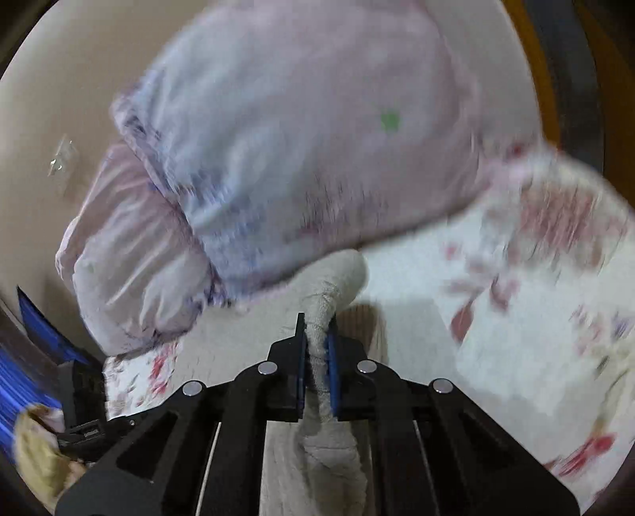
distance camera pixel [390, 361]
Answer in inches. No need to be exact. It's 7 in away.
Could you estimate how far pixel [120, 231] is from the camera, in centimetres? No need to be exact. 29 cm from the camera.
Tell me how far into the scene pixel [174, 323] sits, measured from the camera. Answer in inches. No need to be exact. 14 in from the camera.
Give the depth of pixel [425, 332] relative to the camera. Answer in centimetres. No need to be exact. The camera is 18 cm from pixel [425, 332].
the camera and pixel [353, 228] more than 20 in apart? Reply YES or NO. NO
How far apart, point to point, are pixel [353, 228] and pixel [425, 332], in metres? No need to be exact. Roughly 0.16 m in a straight line.
